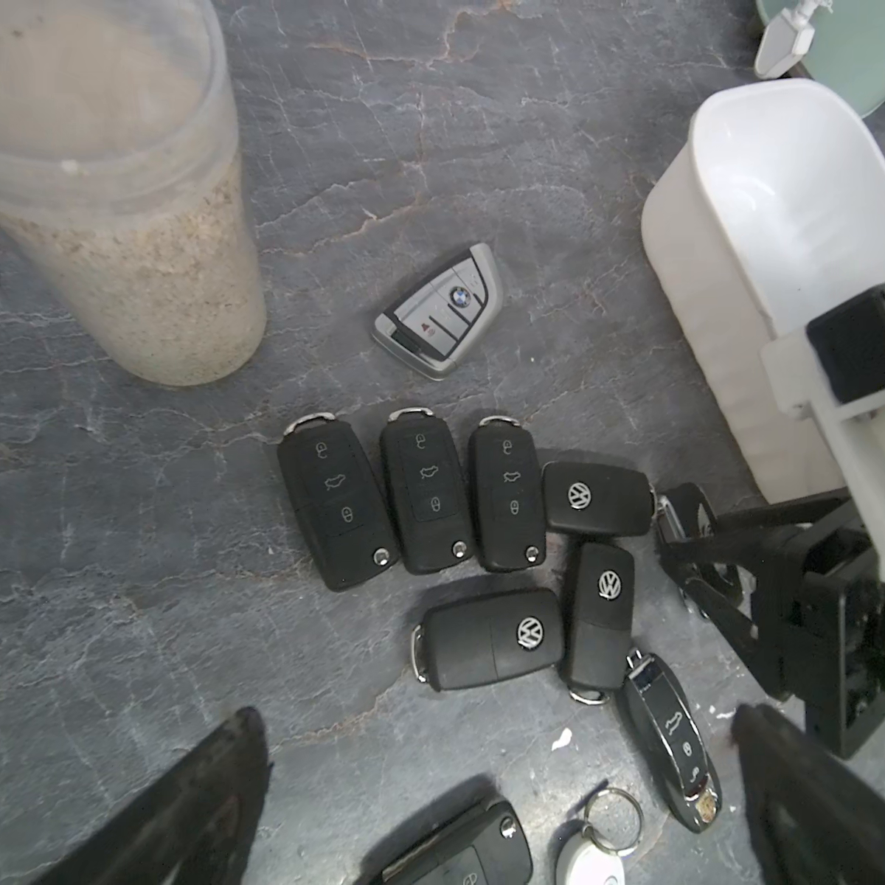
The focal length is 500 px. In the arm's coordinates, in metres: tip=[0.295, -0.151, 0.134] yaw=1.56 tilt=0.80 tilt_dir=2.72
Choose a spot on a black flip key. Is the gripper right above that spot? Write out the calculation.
Black flip key: pixel (419, 447)
Where the gripper would land: (386, 649)
Offset right in the image ≈ 0.008 m
Offset up in the image ≈ 0.080 m
Image right, in the arm's axes = (cos(yaw), sin(yaw)) = (cos(1.56), sin(1.56)) = (0.011, 1.000)
Image up, in the arm's axes = (-sin(yaw), cos(yaw)) = (-1.000, 0.011)
Move = offset right * image right + offset up * image up = 0.008 * (0.011, 1.000) + 0.080 * (-1.000, 0.011) = (-0.080, 0.009) m
New position = tip + move = (0.295, -0.151) + (-0.080, 0.009) = (0.215, -0.142) m
Length of the move = sqrt((-0.080)^2 + 0.009^2) = 0.081 m
Lined up (within 0.02 m)? 0.081 >= 0.02, so no
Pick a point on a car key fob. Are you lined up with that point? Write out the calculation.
Car key fob: pixel (330, 484)
Where the gripper would land: (386, 649)
Offset right in the image ≈ -0.028 m
Offset up in the image ≈ 0.062 m
Image right, in the arm's axes = (cos(yaw), sin(yaw)) = (cos(1.56), sin(1.56)) = (0.011, 1.000)
Image up, in the arm's axes = (-sin(yaw), cos(yaw)) = (-1.000, 0.011)
Move = offset right * image right + offset up * image up = -0.028 * (0.011, 1.000) + 0.062 * (-1.000, 0.011) = (-0.062, -0.027) m
New position = tip + move = (0.295, -0.151) + (-0.062, -0.027) = (0.233, -0.178) m
Length of the move = sqrt((-0.062)^2 + (-0.027)^2) = 0.068 m
Lined up (within 0.02 m)? 0.068 >= 0.02, so no
